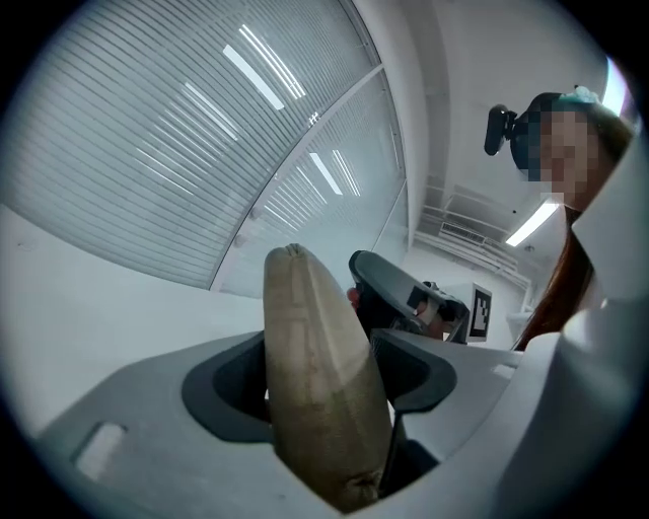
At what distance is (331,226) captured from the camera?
2.479ft

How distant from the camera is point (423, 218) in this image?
10.366 ft

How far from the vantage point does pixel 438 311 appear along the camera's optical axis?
136 millimetres

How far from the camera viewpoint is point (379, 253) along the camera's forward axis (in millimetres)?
1485

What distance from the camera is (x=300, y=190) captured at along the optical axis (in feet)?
1.777

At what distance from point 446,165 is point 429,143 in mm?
448

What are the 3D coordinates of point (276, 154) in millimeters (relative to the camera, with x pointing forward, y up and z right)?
(423, 325, -155)

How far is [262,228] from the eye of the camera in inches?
19.02

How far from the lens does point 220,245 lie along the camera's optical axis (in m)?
0.399

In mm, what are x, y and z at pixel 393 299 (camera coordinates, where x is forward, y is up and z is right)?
(133, -41, 65)

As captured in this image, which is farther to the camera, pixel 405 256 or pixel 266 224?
pixel 405 256

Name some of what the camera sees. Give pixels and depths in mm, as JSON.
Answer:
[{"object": "case", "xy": [318, 385], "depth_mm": 61}]

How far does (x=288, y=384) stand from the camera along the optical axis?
0.063 metres

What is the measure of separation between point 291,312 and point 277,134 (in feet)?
1.761

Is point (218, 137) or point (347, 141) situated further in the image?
point (347, 141)

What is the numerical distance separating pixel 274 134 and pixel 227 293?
20.87 inches

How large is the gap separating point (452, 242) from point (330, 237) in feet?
10.338

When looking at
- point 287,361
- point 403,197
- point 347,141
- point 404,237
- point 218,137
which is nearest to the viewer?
point 287,361
